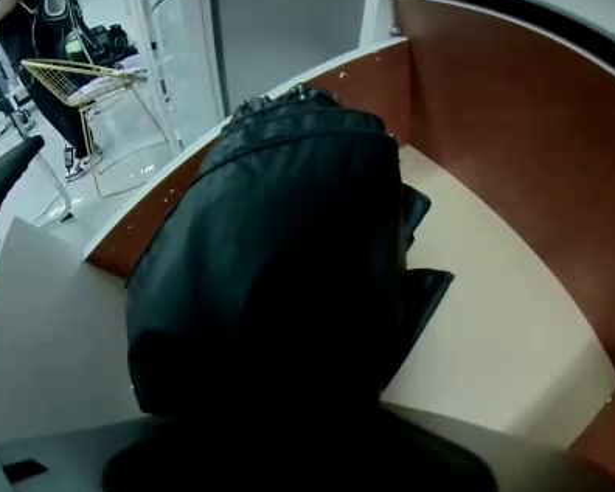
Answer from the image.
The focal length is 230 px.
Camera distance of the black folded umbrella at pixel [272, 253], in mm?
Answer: Roughly 82 mm.
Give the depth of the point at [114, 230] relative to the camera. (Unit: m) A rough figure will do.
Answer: I'd estimate 0.12 m.
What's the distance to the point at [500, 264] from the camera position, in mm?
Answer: Estimated at 140 mm.
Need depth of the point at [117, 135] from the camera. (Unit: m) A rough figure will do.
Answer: About 1.33 m.
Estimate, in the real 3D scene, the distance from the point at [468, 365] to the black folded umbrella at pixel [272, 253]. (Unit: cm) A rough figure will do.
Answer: Just about 14 cm.
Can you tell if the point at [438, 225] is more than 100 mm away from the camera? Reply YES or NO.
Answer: YES
